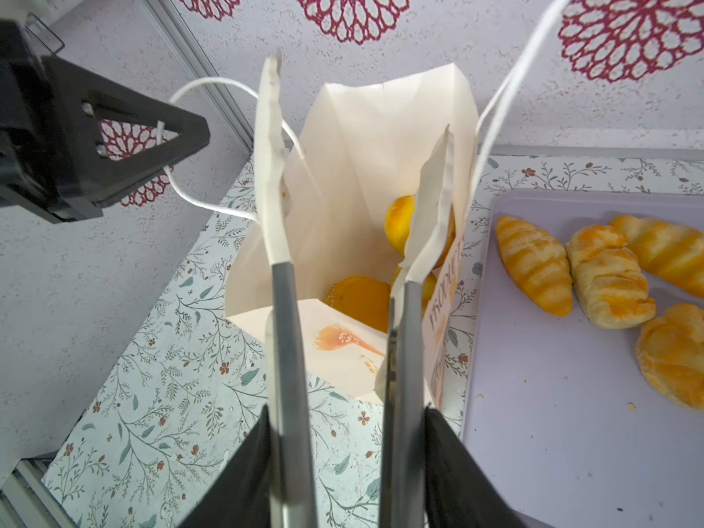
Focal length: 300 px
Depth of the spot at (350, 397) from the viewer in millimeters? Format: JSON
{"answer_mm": 374}

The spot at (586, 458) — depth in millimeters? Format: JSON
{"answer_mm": 292}

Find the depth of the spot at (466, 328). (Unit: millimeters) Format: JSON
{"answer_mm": 383}

